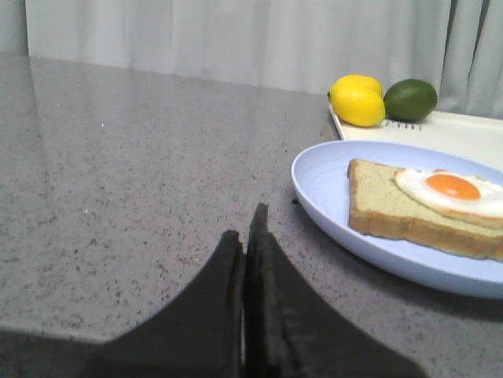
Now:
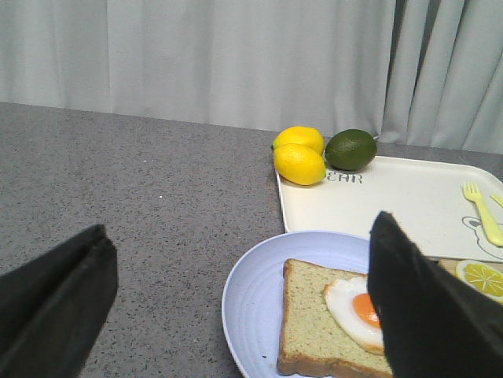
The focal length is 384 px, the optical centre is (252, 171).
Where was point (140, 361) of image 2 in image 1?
[212, 216]
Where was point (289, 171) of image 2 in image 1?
[348, 108]
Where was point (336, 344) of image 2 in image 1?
[411, 209]
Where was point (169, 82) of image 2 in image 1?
[227, 42]
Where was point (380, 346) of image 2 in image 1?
[459, 210]
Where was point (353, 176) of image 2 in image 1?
[412, 125]
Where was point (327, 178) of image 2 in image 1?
[385, 124]
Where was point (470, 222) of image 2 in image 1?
out of view
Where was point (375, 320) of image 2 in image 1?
[453, 192]
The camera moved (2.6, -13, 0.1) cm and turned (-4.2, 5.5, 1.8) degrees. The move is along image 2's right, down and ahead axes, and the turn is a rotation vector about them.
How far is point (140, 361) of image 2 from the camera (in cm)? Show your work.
In image 1: (212, 216)
Lens distortion: small
Corrected for the turn = (212, 216) rotated by (4.2, -5.5, -1.8) degrees = (176, 190)
Shift in y = 190 - 361 = -171 px
Pixels from centre = 190 - 171 = 19 px
Depth = (focal length * move down - pixels from centre * move ahead) / shift = (384 * (-13) - 19 * 0.1) / (-171) = (-4992 - 1.9) / (-171) = -4993.9 / (-171) = 29.2 cm
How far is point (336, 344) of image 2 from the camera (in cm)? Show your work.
In image 1: (411, 209)
Lens distortion: small
Corrected for the turn = (411, 209) rotated by (4.2, -5.5, -1.8) degrees = (369, 176)
Shift in y = 176 - 344 = -168 px
Pixels from centre = 176 - 171 = 5 px
Depth = (focal length * move down - pixels from centre * move ahead) / shift = (384 * (-13) - 5 * 0.1) / (-168) = (-4992 - 0.5) / (-168) = -4992.5 / (-168) = 29.7 cm
